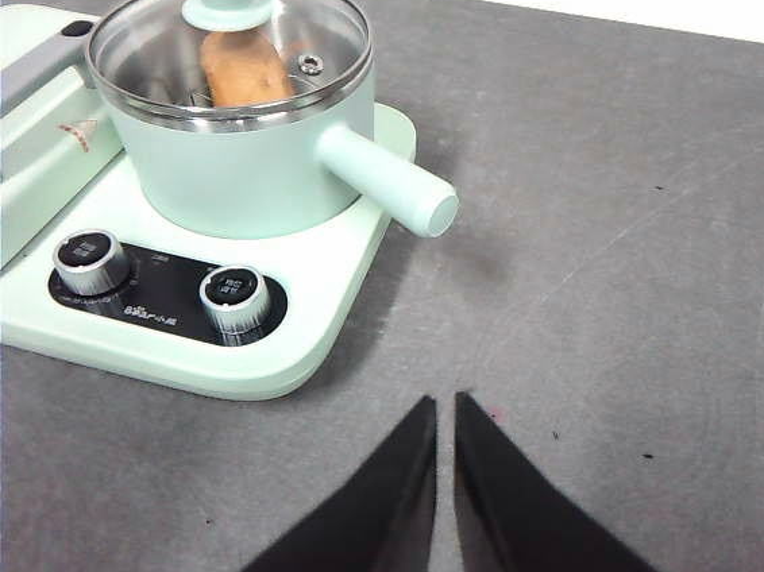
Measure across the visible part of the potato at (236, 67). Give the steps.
Physical size ≈ 4.5 cm
Edges: (204, 72), (281, 62)
Size in the image = √((281 − 204)² + (72 − 62)²) = 78 px
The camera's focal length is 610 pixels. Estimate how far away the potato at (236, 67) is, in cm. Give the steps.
Depth = focal length × physical size / size in the image = 610 × 4.5 / 78 = 35.2 cm
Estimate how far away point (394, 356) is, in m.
0.386
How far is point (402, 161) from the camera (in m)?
0.326
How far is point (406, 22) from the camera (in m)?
0.677
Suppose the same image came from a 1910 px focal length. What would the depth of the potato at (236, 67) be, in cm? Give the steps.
Depth = focal length × physical size / size in the image = 1910 × 4.5 / 78 = 110.2 cm
